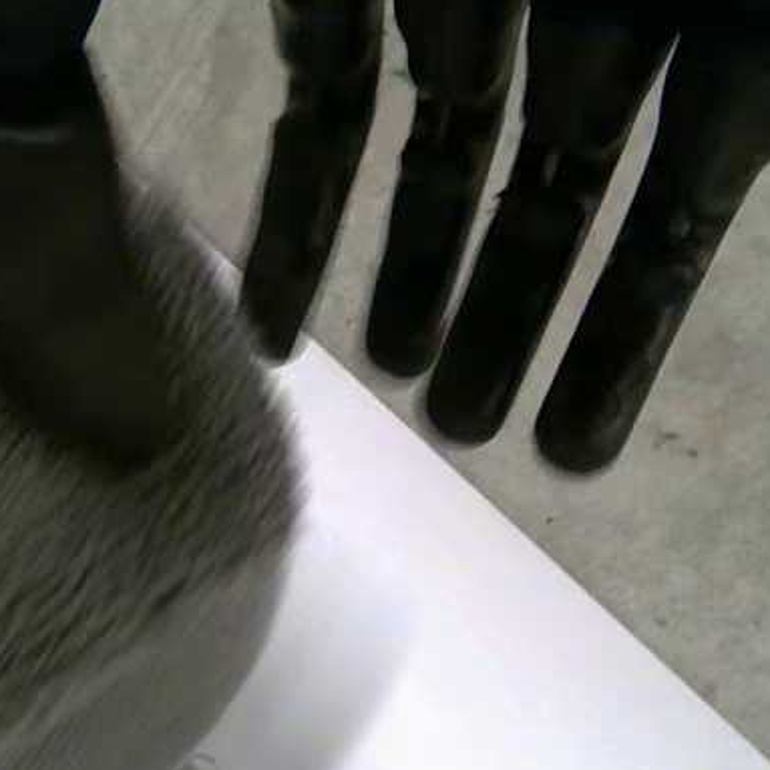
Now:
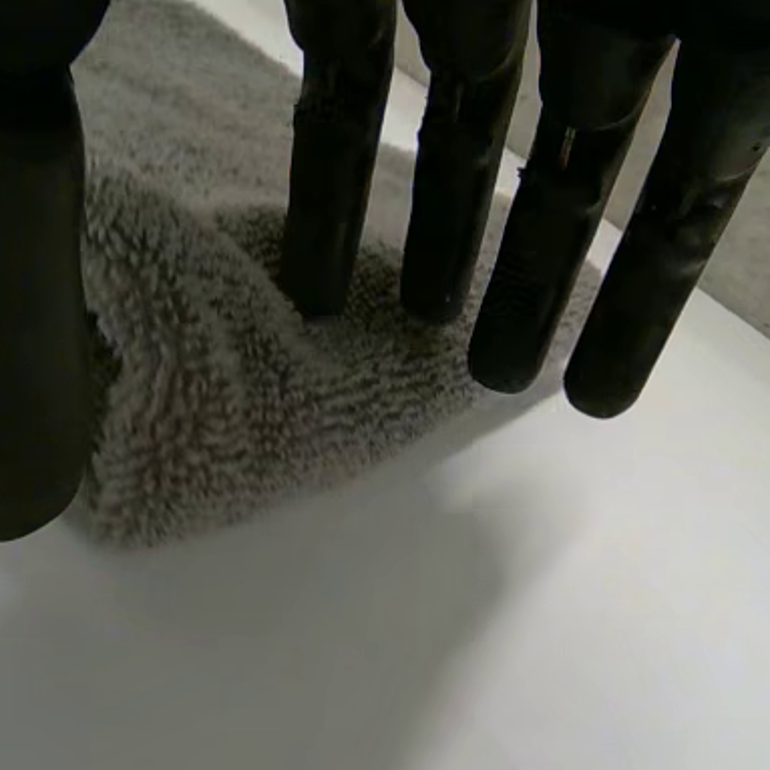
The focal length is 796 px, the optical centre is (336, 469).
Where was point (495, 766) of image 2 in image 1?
out of view
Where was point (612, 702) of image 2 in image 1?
out of view
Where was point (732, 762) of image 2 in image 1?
out of view
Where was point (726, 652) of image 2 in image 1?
out of view
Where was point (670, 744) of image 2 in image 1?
out of view
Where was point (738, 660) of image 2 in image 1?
out of view
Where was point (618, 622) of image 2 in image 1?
out of view
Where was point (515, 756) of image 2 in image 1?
out of view
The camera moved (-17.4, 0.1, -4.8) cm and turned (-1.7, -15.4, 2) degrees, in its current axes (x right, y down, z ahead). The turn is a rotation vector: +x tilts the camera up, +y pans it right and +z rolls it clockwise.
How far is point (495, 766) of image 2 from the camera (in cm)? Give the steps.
Match in image 1: out of view, so can't triangulate
Estimated depth ≈ 13.3 cm
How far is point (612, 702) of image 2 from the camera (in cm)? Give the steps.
Match in image 1: out of view, so can't triangulate
Estimated depth ≈ 15.9 cm
